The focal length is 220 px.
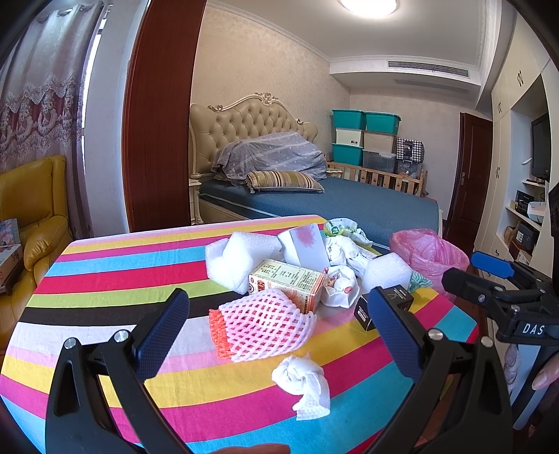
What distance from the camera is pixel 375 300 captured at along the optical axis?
0.099 m

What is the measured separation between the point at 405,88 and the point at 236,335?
15.158ft

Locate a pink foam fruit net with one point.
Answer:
(263, 325)

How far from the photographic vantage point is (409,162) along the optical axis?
2.765m

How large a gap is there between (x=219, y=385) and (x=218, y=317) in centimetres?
8.7

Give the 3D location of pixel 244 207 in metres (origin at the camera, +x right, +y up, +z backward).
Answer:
(-0.251, 0.171, -1.575)

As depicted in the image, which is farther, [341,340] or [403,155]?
[403,155]

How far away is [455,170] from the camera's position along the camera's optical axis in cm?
282.7

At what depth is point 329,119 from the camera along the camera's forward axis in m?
3.491

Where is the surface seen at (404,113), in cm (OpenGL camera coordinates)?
(241.6, 226.0, -319.9)

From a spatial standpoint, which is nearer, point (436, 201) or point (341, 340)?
point (341, 340)

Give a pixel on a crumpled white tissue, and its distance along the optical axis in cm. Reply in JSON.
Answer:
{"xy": [303, 383], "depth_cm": 16.3}

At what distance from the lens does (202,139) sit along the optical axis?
1.863 metres

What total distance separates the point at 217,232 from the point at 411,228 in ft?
3.397

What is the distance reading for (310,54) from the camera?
2682 millimetres

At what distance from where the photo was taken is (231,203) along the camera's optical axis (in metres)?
1.682

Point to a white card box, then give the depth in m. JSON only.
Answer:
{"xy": [305, 246], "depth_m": 0.360}

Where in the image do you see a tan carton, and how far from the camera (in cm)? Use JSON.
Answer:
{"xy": [287, 284], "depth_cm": 28.0}

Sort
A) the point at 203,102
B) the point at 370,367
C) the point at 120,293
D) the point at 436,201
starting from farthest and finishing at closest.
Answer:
1. the point at 436,201
2. the point at 203,102
3. the point at 120,293
4. the point at 370,367

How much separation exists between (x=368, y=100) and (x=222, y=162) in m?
3.681

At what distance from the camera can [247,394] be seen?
17.5 centimetres
